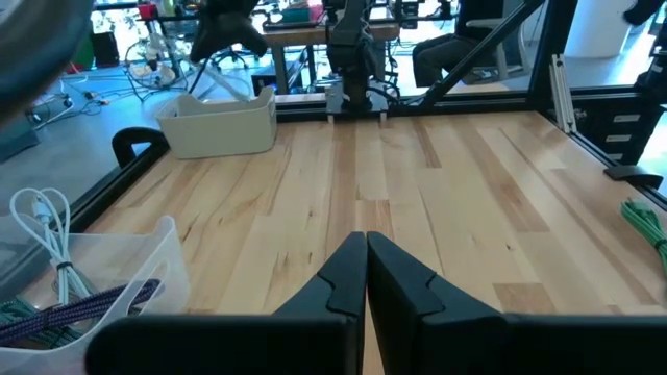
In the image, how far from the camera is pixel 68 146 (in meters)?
2.780

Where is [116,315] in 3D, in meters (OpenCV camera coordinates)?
(-0.160, 0.090, 0.243)

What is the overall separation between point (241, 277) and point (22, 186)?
2.757 metres

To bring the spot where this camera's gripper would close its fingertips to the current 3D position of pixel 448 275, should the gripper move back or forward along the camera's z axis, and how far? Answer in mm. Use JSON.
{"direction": "forward", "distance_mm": 233}

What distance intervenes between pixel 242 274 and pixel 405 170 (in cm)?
28.9

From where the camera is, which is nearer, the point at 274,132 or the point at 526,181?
the point at 526,181

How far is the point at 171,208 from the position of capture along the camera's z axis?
47.9cm

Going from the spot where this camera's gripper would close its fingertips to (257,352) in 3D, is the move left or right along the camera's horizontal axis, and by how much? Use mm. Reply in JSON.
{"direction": "left", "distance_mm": 18}

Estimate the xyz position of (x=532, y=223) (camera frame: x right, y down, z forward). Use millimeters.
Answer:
(233, 38, 398)

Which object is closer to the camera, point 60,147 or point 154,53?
point 60,147

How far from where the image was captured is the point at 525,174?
48.5 centimetres

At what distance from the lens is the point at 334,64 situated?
63.8cm

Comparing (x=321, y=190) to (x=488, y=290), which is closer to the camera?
(x=488, y=290)

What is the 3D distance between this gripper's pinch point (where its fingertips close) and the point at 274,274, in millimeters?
273

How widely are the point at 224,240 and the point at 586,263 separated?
40.0 centimetres

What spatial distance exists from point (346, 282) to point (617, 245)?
41.6cm

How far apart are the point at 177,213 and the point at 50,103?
13.431 feet

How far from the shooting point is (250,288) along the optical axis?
0.348m

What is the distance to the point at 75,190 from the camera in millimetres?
2159

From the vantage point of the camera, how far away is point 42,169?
2.458 metres

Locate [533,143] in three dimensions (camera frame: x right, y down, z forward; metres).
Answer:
(0.331, -0.081, 0.563)

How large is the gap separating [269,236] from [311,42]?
1.585 meters

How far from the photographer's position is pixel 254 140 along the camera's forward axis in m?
0.589

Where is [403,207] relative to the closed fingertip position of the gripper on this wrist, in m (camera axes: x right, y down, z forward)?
(0.079, 0.003, 0.333)

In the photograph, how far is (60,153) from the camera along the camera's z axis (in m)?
2.668

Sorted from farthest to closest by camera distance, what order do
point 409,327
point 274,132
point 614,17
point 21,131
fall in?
1. point 614,17
2. point 21,131
3. point 274,132
4. point 409,327

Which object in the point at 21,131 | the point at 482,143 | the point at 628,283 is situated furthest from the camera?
the point at 21,131
